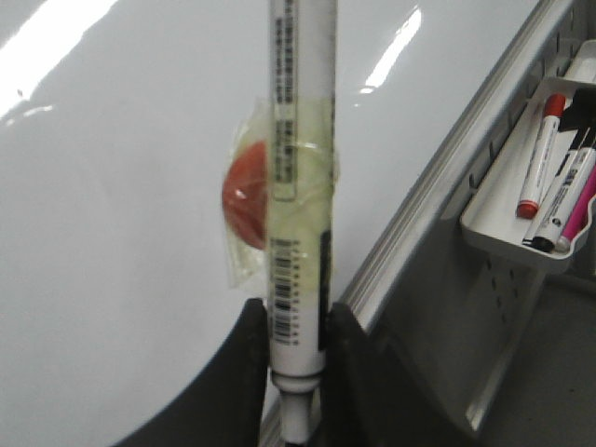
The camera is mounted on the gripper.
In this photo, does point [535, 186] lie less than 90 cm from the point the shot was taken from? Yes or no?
yes
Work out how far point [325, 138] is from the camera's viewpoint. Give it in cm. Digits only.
8.8
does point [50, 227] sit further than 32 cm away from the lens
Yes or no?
no
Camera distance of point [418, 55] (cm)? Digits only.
24.4
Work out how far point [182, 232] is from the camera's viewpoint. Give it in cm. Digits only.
19.2
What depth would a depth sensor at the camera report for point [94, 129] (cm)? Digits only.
19.3
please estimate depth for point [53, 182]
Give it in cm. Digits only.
18.4
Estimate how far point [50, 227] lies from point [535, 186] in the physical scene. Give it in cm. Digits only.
36.7
